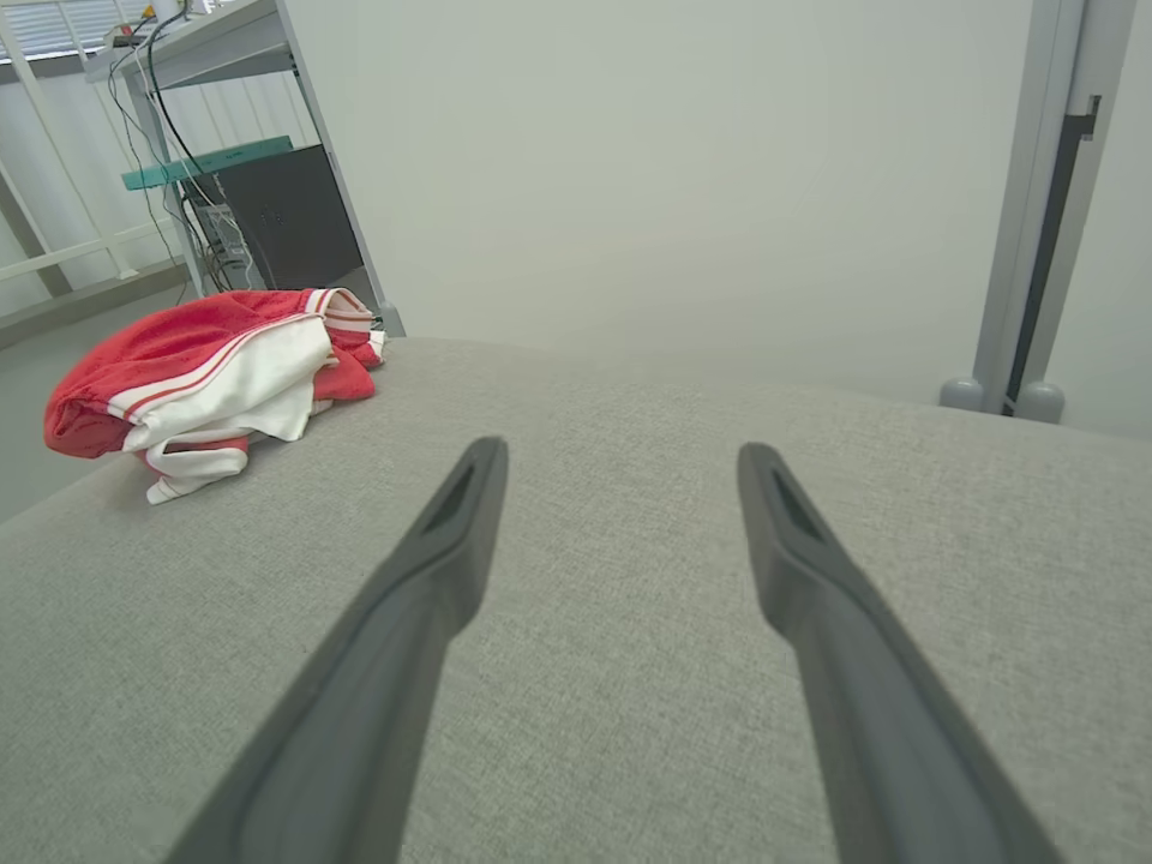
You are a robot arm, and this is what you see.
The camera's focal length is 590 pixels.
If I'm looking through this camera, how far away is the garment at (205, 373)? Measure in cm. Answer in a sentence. The depth of the garment at (205, 373) is 38.6 centimeters.
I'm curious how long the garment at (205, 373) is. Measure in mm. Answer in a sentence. Measured along its longest side, the garment at (205, 373) is about 236 millimeters.
